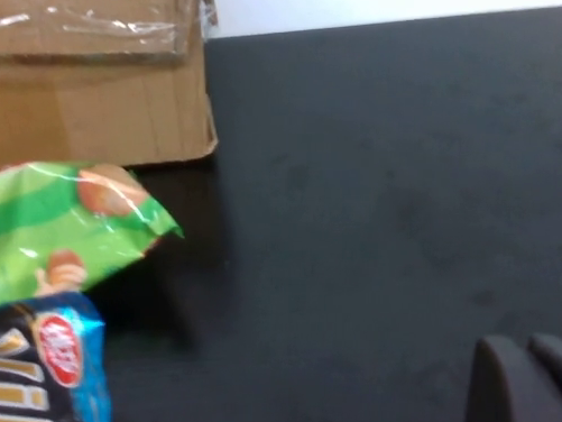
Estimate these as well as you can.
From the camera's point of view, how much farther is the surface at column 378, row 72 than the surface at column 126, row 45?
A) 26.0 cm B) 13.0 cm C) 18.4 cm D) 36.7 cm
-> C) 18.4 cm
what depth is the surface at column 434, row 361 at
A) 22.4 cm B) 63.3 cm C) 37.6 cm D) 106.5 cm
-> C) 37.6 cm
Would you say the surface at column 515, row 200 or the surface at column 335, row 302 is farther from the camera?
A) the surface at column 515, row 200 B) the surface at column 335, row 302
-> A) the surface at column 515, row 200
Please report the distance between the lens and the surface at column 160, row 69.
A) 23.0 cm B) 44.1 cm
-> B) 44.1 cm
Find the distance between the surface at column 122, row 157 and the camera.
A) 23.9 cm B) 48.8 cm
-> B) 48.8 cm
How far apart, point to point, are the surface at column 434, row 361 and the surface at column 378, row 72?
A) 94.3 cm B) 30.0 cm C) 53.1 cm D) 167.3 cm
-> B) 30.0 cm
